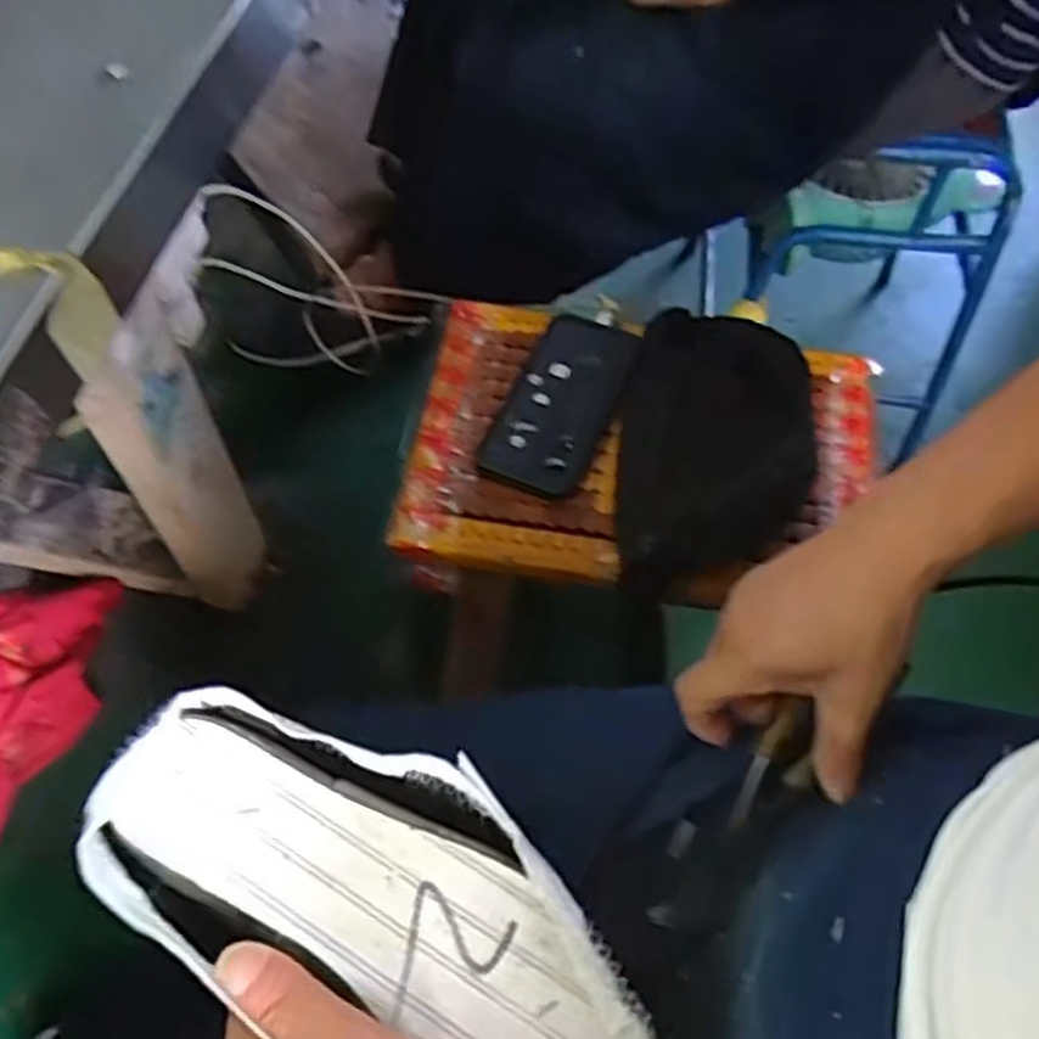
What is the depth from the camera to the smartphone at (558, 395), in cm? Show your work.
Edges: (599, 322), (519, 490)
Actual size across the view ≈ 14.6 cm
Size in the image = √((599 − 519)² + (490 − 322)²) = 186 px
Focal length ≈ 900 px
Distance from the camera = focal length × actual size ÷ size in the image = 900 × 14.6 ÷ 186 = 70.6 cm
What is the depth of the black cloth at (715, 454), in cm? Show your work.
Edges: (664, 311), (664, 596)
Actual size across the view ≈ 21.8 cm
Size in the image = 596 − 311 = 285 px
Distance from the camera = focal length × actual size ÷ size in the image = 900 × 21.8 ÷ 285 = 68.8 cm
